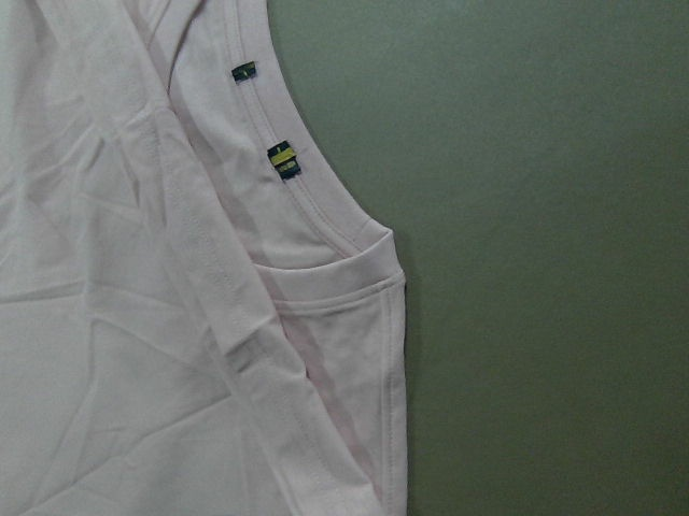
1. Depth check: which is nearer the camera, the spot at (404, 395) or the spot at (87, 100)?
the spot at (404, 395)
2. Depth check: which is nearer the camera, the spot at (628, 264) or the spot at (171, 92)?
the spot at (628, 264)
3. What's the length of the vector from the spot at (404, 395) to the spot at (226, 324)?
roughly 0.094 metres
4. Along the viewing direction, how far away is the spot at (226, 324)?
roughly 0.250 metres
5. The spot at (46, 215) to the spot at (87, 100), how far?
roughly 0.067 metres
